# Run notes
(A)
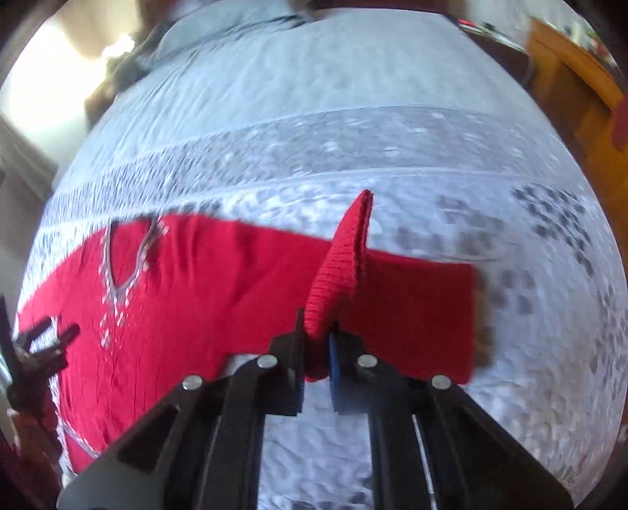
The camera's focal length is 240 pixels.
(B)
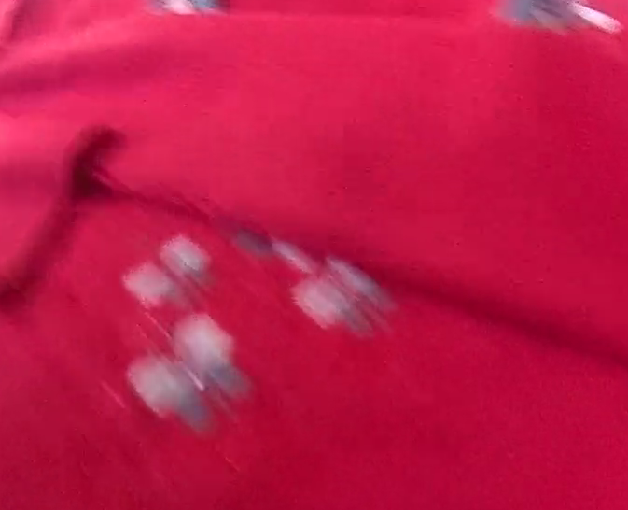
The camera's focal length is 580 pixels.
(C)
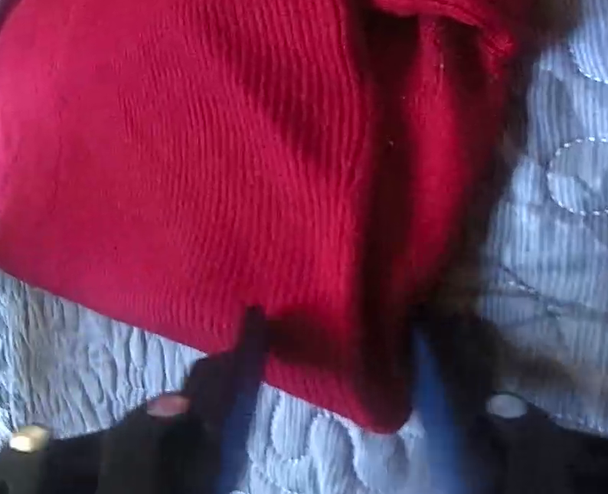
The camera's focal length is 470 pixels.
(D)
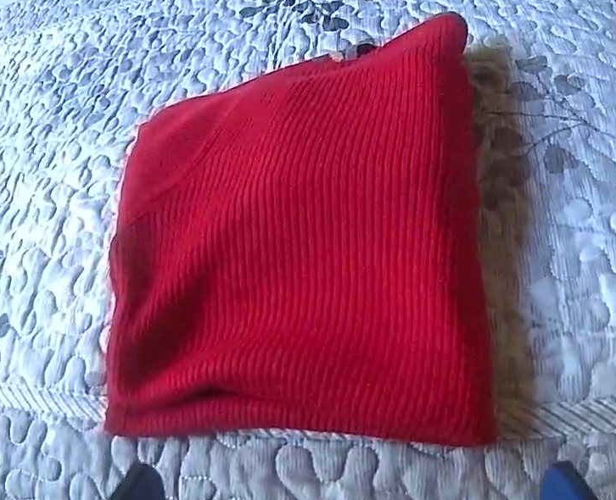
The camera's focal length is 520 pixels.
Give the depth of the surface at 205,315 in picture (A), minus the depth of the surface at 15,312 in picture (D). -96 millimetres
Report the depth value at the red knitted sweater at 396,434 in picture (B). about 142 millimetres
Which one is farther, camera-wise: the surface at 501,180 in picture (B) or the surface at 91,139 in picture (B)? the surface at 91,139 in picture (B)
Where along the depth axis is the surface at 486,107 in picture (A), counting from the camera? about 293 millimetres
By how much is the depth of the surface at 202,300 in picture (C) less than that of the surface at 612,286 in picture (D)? 84 millimetres
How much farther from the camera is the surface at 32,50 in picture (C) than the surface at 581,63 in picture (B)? 68 millimetres
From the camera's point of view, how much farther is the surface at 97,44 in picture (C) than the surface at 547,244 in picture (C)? about 98 millimetres
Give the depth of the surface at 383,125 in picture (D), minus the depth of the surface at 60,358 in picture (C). 43 millimetres
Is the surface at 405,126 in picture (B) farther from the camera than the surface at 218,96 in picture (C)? yes
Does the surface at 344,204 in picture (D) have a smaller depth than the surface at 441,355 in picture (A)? no
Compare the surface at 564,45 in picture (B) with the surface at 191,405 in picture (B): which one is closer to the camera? the surface at 191,405 in picture (B)
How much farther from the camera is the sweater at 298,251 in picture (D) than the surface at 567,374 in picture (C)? 194 millimetres
